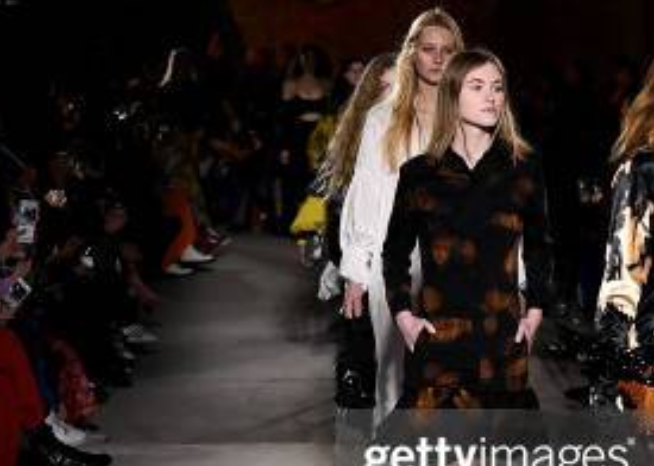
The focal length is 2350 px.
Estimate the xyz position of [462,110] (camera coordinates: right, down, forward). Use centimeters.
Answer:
(40, -36, 699)

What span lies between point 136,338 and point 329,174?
4147 millimetres

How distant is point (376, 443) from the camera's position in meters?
8.51

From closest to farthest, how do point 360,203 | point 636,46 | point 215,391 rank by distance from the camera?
point 360,203
point 215,391
point 636,46

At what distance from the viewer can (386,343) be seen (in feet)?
28.2

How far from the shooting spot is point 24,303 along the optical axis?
1009 cm

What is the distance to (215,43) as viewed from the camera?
20728 millimetres

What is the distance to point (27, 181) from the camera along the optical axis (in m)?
11.6

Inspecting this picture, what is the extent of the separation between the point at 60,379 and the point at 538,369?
3.19 m

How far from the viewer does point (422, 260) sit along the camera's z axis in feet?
23.2

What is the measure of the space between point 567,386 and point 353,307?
4041mm

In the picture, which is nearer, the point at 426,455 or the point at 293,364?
the point at 426,455

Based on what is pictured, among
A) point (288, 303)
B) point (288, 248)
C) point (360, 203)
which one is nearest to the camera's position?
point (360, 203)

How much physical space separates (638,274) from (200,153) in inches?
534

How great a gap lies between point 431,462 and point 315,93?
1190 cm

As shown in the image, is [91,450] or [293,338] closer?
[91,450]

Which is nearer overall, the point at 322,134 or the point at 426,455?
the point at 426,455

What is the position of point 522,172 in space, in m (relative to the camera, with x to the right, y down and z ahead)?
(0.58, -0.18, 7.05)

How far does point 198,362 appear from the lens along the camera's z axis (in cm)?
1300

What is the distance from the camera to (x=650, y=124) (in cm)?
619

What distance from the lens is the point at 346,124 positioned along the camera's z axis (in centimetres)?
918

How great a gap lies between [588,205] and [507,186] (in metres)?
7.78

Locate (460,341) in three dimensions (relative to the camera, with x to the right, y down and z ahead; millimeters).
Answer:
(395, 322, 7008)
